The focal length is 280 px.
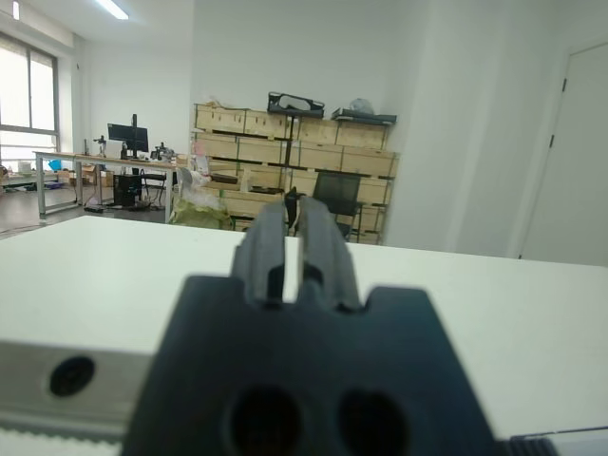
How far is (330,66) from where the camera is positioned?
2668 mm

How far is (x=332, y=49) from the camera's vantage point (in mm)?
2644

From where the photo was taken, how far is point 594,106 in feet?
5.170

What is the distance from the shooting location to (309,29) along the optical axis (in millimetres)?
2621

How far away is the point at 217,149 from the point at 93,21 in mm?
2710

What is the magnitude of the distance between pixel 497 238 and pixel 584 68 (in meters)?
1.206

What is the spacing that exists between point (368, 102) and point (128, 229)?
2.575m

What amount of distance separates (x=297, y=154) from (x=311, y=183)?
0.293 metres

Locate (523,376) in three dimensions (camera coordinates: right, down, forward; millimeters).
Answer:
(239, 149, 277)

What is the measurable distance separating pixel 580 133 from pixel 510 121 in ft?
1.493

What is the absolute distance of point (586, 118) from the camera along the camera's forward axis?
1623 mm

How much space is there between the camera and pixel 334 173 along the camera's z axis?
2.321 meters

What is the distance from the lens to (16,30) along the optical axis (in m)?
3.138

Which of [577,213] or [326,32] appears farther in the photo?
[326,32]

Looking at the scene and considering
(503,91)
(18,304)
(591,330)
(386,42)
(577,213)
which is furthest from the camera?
(386,42)

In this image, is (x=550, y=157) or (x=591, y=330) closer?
(x=591, y=330)

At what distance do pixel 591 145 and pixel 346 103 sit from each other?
1815mm

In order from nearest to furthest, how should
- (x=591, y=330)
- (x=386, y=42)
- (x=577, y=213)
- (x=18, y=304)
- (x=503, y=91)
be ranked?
(x=18, y=304), (x=591, y=330), (x=577, y=213), (x=503, y=91), (x=386, y=42)

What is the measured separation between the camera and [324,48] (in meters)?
2.645

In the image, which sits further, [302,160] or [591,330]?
[302,160]

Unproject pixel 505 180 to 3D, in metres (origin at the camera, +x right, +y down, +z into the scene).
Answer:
(1.629, -0.362, 2.079)

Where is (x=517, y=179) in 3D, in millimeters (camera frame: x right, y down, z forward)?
(1704, -374, 2062)

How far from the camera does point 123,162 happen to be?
277.3 centimetres
